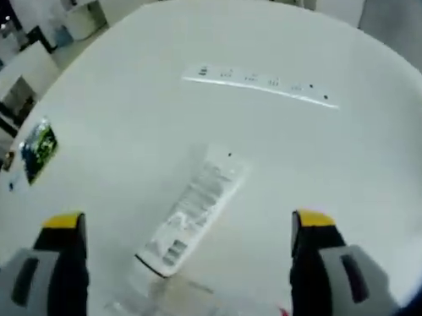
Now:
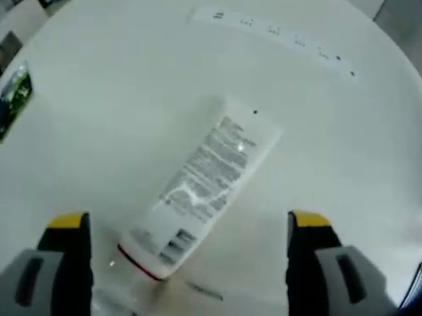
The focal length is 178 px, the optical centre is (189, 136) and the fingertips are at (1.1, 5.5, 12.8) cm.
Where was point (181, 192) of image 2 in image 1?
[177, 216]
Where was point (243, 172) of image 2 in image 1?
[218, 200]
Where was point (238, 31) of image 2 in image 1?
[219, 85]
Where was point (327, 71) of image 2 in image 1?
[299, 103]
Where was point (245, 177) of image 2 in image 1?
[222, 203]
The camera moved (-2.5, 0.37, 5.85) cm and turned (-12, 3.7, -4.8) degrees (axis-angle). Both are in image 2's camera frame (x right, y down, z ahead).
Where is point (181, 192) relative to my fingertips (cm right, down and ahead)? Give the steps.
Match in image 1: (177, 216)
Lens distortion: too large to triangulate
Estimated depth ~ 13.0 cm
Right of the camera ~ -0.6 cm
Down from the camera ~ 4.3 cm
Offset = (right, down, depth) - fingertips = (-0.6, 4.3, 13.0) - (1.1, 5.5, 12.8) = (-1.7, -1.2, 0.2) cm
Would closing now pinch that exact spot? maybe
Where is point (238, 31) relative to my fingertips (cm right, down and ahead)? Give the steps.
Match in image 1: (219, 85)
Lens distortion: too large to triangulate
Estimated depth ~ 20.0 cm
Right of the camera ~ 6.5 cm
Down from the camera ~ -14.0 cm
Offset = (right, down, depth) - fingertips = (6.5, -14.0, 20.0) - (1.1, 5.5, 12.8) = (5.4, -19.5, 7.2) cm
Would closing now pinch that exact spot? no
